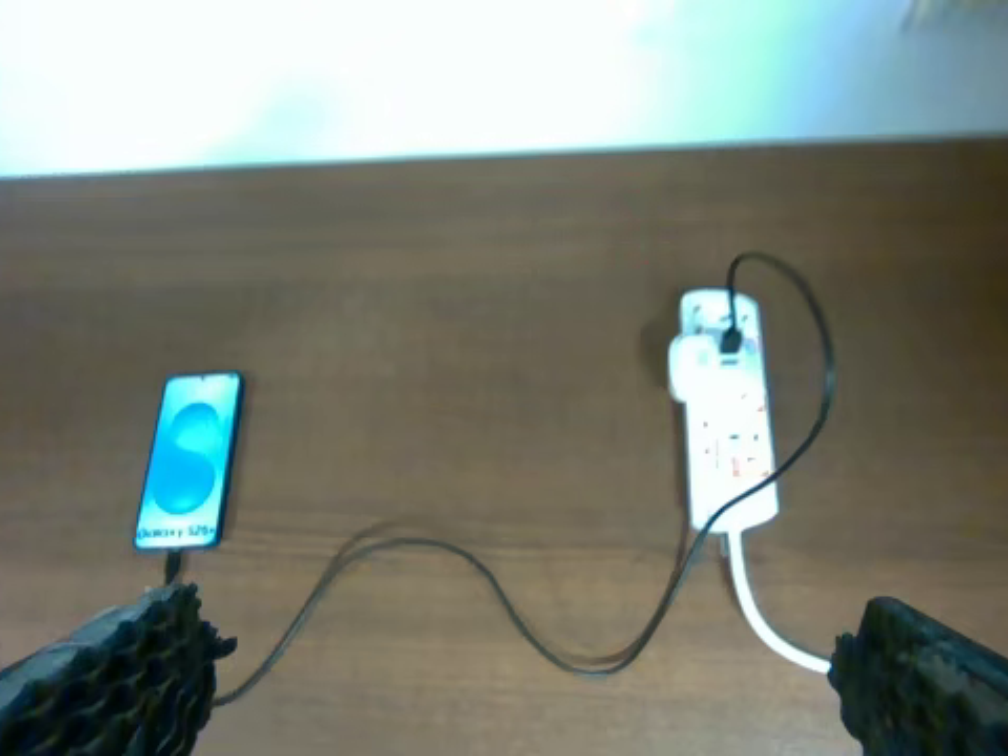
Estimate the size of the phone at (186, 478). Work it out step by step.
True size ≈ 15.8 cm
Edges: (176, 548), (202, 373)
Size in the image = √((202 − 176)² + (548 − 373)²) = 177 px
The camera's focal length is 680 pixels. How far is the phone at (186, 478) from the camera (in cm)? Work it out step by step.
Depth = focal length × true size ÷ size in the image = 680 × 15.8 ÷ 177 = 60.7 cm
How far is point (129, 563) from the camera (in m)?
0.567
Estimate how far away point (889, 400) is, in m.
0.581
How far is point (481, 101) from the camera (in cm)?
66.3
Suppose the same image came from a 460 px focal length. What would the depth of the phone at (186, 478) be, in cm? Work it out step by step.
Depth = focal length × true size ÷ size in the image = 460 × 15.8 ÷ 177 = 41.1 cm
